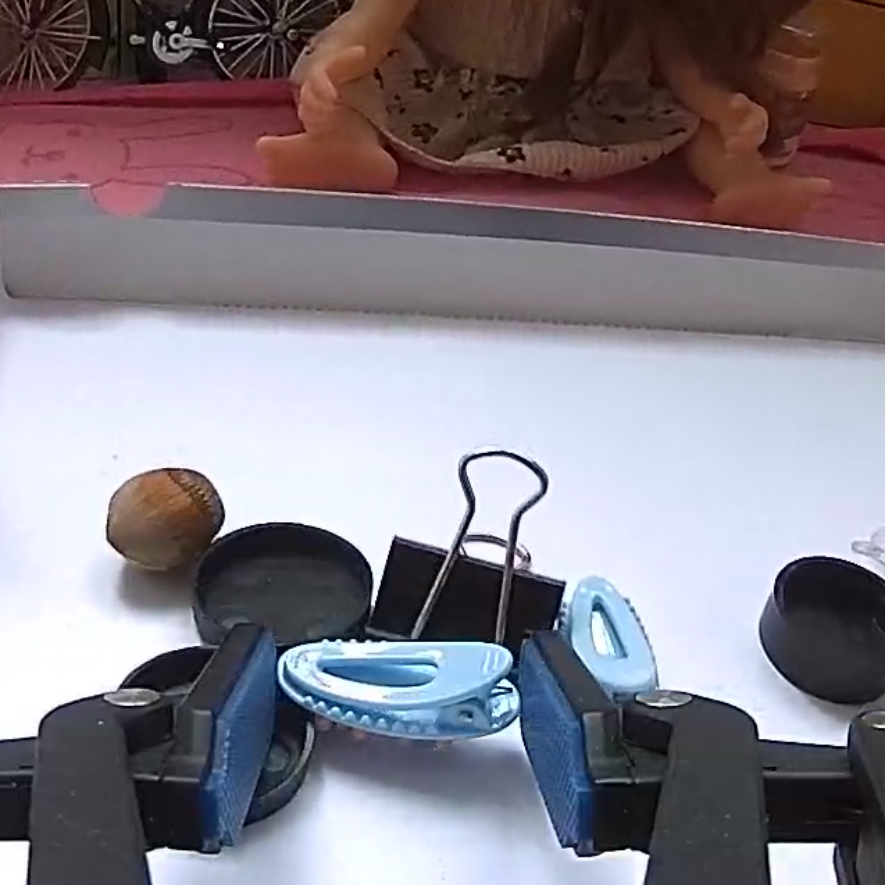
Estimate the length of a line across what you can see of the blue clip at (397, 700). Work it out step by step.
True size ≈ 1.5 cm
Edge pixels: (397, 736), (398, 642)
Size in pixels = √((398 − 397)² + (736 − 642)²) = 94 px
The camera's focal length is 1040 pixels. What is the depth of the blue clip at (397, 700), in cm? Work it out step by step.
Depth = focal length × true size / size in pixels = 1040 × 1.5 / 94 = 16.6 cm
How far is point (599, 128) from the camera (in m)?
0.387
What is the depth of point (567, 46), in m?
0.374
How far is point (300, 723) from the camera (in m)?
0.163
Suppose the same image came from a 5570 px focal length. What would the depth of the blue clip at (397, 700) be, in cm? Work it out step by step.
Depth = focal length × true size / size in pixels = 5570 × 1.5 / 94 = 88.9 cm
